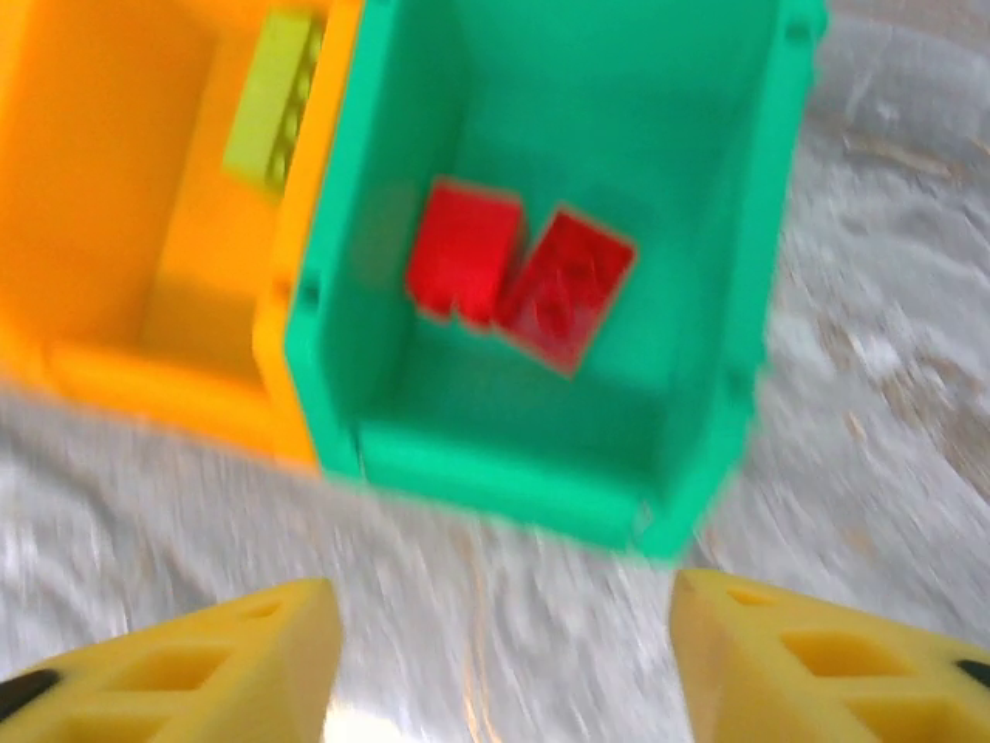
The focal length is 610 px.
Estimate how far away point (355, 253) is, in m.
0.169
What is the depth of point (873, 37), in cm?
22.0
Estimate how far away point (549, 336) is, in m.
0.206
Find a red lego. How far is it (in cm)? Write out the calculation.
Position in the image: (559, 302)
Edges: (531, 350), (596, 227)
Span in pixels = √((596 − 531)² + (350 − 227)²) = 139 px
True span ≈ 4.7 cm
Depth = focal length × true span / span in pixels = 610 × 4.7 / 139 = 20.6 cm
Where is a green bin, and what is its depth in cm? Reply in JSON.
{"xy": [647, 115], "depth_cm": 22.8}
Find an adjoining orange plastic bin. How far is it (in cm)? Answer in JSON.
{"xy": [149, 267], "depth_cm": 25.5}
